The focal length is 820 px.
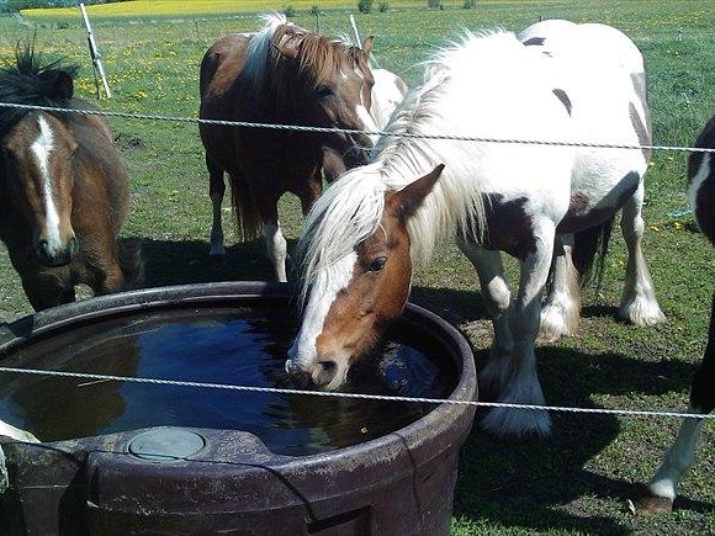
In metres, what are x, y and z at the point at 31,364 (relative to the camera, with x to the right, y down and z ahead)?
(-1.31, 0.39, 3.31)

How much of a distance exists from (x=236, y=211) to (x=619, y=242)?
335 cm

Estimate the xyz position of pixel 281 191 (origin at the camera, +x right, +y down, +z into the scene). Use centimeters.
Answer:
(-53, -54, 578)

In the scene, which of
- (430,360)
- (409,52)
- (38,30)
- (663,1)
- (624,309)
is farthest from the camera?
(663,1)

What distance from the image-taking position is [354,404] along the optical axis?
3314 mm

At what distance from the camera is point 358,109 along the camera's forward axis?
4.95 meters

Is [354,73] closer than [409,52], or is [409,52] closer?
[354,73]

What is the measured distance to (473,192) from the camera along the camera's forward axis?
136 inches

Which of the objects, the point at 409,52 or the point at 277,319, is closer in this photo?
the point at 277,319

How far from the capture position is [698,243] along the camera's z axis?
22.5 ft

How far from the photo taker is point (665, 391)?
4.56 m

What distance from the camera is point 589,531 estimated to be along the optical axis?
3378 mm

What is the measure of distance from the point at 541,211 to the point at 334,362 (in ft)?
4.78

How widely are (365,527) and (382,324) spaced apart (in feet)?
3.36

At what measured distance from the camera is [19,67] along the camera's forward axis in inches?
168

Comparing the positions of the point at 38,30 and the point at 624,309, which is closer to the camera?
the point at 624,309

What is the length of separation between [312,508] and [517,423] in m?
2.17

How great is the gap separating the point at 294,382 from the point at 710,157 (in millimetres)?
2063

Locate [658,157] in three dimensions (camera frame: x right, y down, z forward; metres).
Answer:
(3.55, -1.31, 9.55)

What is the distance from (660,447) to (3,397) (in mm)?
2982

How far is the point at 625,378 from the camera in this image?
4.74m

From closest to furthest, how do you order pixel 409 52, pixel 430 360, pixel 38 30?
pixel 430 360
pixel 409 52
pixel 38 30

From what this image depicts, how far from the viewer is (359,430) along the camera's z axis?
3.06 metres
